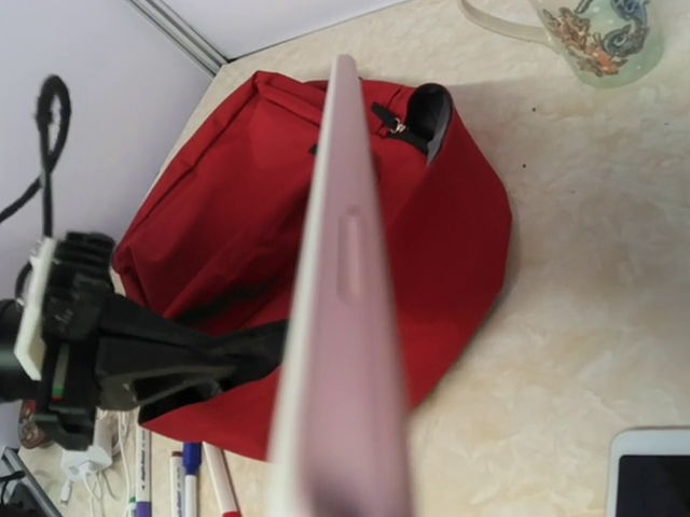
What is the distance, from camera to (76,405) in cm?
25.0

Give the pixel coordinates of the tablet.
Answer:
[343, 312]

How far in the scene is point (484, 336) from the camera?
1.143ft

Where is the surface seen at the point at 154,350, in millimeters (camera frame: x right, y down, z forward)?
(-98, 49, 281)

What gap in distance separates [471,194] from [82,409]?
241 mm

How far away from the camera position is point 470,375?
34.1 cm

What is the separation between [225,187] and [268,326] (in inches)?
10.81

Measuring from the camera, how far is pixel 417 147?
433 millimetres

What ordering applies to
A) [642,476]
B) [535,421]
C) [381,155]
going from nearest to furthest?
1. [642,476]
2. [535,421]
3. [381,155]

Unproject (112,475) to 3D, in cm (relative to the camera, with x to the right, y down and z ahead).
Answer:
(-23.6, 22.5, 52.5)

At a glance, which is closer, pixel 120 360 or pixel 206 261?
pixel 120 360

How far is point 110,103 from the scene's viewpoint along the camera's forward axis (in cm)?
83.9

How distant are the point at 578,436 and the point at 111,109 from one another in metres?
0.829

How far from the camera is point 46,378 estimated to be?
254 mm

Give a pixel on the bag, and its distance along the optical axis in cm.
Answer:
(453,238), 30.0 cm

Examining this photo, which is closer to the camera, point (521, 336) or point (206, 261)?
point (521, 336)

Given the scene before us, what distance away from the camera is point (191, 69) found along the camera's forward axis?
942 mm

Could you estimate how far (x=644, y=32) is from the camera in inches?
13.26

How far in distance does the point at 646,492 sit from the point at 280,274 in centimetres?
31.0
